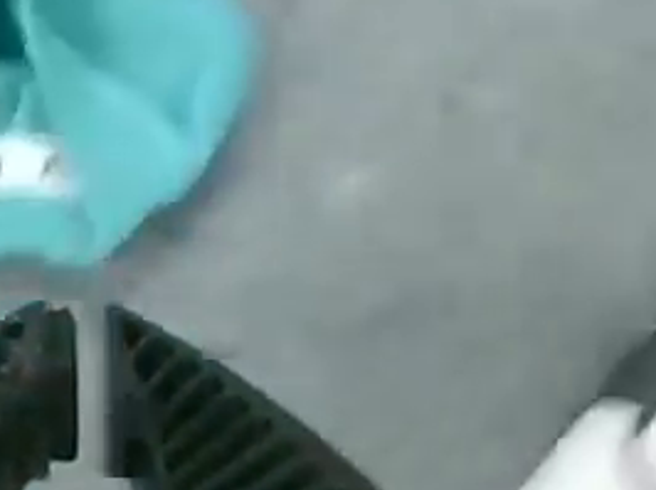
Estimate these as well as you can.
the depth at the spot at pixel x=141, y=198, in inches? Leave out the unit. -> 8.0
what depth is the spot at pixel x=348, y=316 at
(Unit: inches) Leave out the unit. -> 8.8
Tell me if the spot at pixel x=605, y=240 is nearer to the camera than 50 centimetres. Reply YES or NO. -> YES
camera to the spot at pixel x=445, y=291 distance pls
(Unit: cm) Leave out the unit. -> 22.8
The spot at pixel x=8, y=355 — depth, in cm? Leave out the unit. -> 12.1
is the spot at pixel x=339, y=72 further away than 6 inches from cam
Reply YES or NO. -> YES
